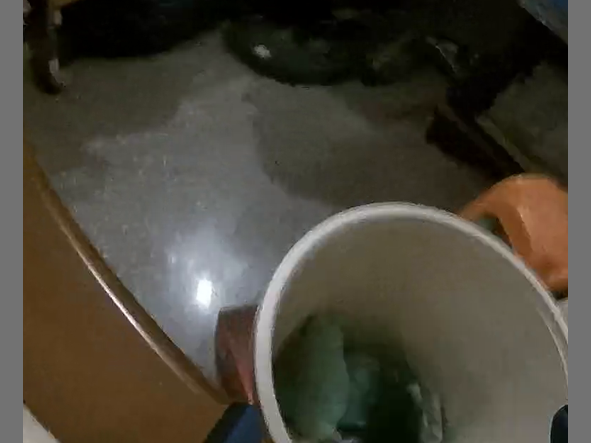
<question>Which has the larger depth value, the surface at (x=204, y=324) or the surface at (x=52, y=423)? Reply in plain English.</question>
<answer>Out of the surface at (x=204, y=324) and the surface at (x=52, y=423), the one further from the camera is the surface at (x=204, y=324).</answer>
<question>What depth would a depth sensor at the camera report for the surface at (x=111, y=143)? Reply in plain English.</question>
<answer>The surface at (x=111, y=143) has a depth from the camera of 79.8 centimetres.</answer>
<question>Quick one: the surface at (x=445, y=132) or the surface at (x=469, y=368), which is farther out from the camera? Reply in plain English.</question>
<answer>Seen from the camera, of the surface at (x=469, y=368) and the surface at (x=445, y=132) the further one is the surface at (x=445, y=132).</answer>
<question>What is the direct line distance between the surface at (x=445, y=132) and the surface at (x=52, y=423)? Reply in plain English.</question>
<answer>Measured point to point, the surface at (x=445, y=132) and the surface at (x=52, y=423) are 98.9 centimetres apart.</answer>
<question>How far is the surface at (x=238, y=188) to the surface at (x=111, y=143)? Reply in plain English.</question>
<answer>The distance separating the surface at (x=238, y=188) and the surface at (x=111, y=143) is roughly 27.9 centimetres.</answer>
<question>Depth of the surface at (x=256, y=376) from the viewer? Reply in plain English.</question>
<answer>In this image, the depth of the surface at (x=256, y=376) is roughly 22.8 centimetres.</answer>
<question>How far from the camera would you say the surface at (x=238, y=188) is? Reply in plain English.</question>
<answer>The estimated depth of the surface at (x=238, y=188) from the camera is 80.1 centimetres.</answer>
